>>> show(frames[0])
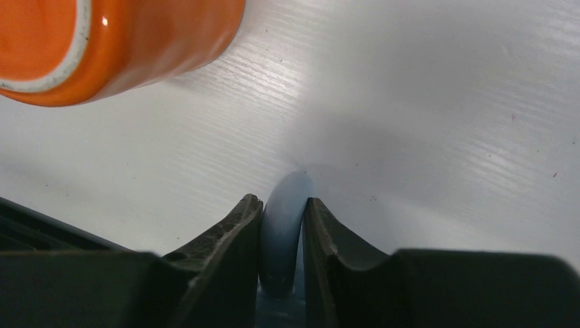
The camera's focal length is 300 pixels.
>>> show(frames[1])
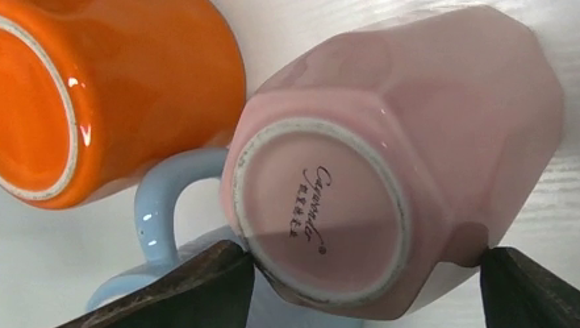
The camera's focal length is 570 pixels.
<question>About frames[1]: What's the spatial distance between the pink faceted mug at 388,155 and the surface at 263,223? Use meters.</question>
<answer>0.037 m.</answer>
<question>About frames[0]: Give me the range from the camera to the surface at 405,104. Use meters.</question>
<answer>0.148 m.</answer>
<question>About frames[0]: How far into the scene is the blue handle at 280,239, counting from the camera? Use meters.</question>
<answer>0.122 m.</answer>
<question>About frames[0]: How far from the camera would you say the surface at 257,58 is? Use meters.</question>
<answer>0.153 m.</answer>
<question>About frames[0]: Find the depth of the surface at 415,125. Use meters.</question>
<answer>0.152 m.</answer>
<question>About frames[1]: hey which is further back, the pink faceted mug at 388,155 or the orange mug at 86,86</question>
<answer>The orange mug.</answer>
